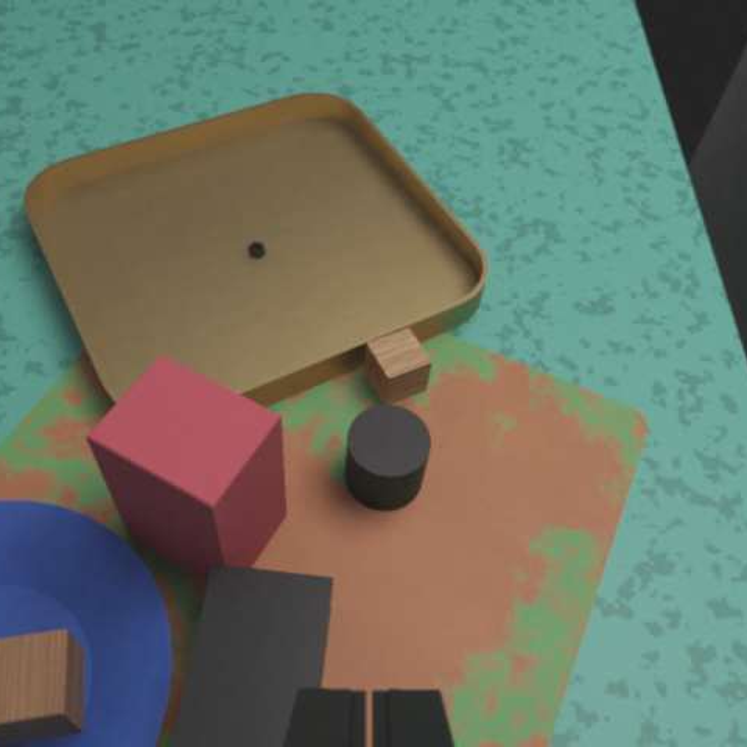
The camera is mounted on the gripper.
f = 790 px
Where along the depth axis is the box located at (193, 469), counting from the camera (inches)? 12.1
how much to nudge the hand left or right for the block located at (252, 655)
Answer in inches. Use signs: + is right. -1.9
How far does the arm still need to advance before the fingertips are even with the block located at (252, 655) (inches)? 7.1
